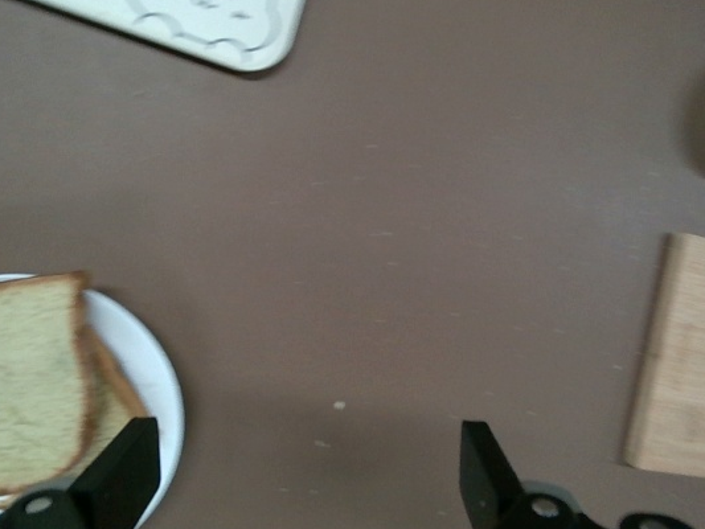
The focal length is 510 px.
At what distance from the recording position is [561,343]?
1.630ft

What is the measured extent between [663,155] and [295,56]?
0.37 meters

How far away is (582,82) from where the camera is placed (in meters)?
0.48

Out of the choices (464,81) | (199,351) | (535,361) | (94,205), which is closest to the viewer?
(94,205)

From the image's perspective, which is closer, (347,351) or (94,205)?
(94,205)

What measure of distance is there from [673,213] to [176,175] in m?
0.48

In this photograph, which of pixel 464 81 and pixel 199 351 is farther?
pixel 464 81

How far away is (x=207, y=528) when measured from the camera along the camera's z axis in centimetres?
43.7

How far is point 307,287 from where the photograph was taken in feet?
1.44

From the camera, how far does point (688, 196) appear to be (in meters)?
0.52

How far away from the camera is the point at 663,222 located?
511 millimetres

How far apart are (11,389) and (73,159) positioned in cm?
17.3

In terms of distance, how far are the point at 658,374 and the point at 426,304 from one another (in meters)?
0.25

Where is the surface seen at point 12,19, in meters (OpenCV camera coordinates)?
(-0.256, -0.185, 0.373)

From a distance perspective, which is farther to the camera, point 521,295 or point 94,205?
point 521,295

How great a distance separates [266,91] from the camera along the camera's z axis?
418mm

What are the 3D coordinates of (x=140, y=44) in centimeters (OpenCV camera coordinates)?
(-16.7, -17.4, 39.4)

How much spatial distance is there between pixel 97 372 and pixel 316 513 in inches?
8.89

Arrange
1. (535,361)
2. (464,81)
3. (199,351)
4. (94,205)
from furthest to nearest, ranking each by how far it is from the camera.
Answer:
(535,361)
(464,81)
(199,351)
(94,205)

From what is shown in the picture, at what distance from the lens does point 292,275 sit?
435 millimetres

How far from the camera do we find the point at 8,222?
38.5cm

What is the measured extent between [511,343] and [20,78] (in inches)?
18.40

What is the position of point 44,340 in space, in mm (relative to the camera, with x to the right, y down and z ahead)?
(-209, 52, 345)
